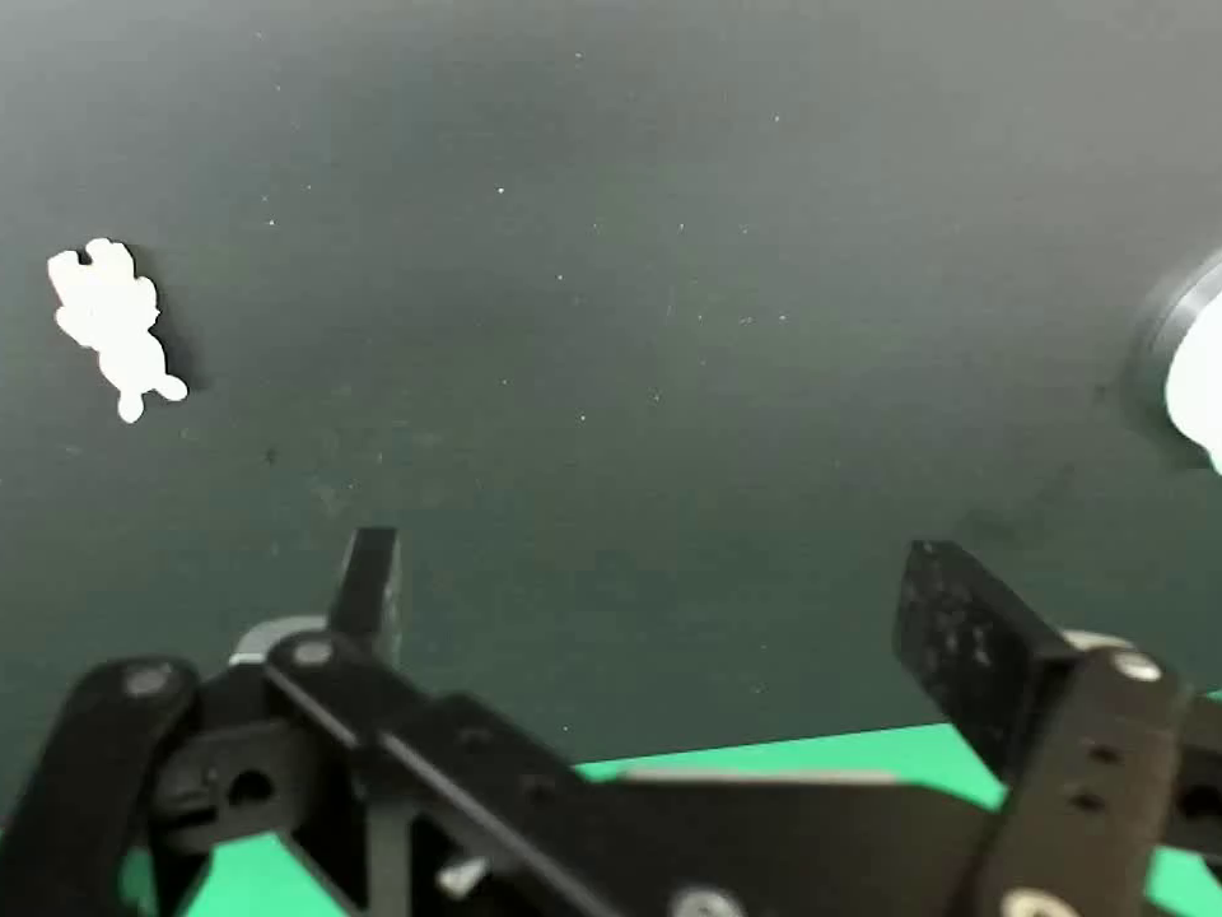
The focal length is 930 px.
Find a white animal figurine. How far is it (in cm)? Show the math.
Location: (108, 297)
Edges: (81, 344), (157, 308)
Size in pixels = √((157 - 81)² + (344 - 308)²) = 84 px
True size ≈ 4.4 cm
Distance = focal length × true size / size in pixels = 930 × 4.4 / 84 = 48.7 cm
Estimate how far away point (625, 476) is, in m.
0.60
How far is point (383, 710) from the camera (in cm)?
10.1
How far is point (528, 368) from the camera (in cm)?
55.2
